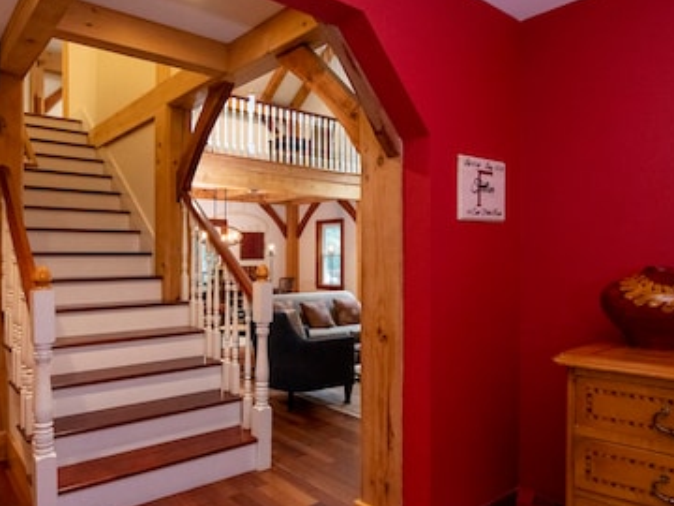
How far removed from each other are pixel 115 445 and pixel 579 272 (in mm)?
2439

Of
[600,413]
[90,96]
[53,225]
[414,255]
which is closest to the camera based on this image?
[600,413]

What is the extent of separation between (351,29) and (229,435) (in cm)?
229

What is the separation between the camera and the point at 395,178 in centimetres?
213

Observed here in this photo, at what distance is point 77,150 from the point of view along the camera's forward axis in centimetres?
503

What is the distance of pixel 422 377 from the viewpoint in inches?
80.6

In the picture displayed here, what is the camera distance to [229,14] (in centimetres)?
276

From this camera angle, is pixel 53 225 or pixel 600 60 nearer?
pixel 600 60

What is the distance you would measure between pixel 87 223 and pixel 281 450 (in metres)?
2.52

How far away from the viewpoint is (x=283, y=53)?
277 centimetres

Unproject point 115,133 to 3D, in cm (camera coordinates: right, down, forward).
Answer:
(-204, -108, 463)

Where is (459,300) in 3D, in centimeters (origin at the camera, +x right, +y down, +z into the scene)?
(49, 20, 216)

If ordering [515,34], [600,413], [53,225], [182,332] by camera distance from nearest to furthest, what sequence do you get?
[600,413]
[515,34]
[182,332]
[53,225]

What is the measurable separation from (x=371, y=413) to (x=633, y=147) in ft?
4.92

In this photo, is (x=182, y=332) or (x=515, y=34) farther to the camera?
(x=182, y=332)

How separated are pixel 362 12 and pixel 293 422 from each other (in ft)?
9.84

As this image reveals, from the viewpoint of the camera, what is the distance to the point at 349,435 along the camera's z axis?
3614 millimetres

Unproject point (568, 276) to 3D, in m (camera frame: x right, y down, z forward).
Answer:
(0.99, 0.11, 2.35)

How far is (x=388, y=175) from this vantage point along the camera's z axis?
217cm

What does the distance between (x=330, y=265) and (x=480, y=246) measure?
31.1 feet

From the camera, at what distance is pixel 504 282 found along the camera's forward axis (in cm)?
240

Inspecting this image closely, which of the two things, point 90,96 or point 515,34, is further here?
point 90,96

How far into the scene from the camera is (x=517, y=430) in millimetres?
2469
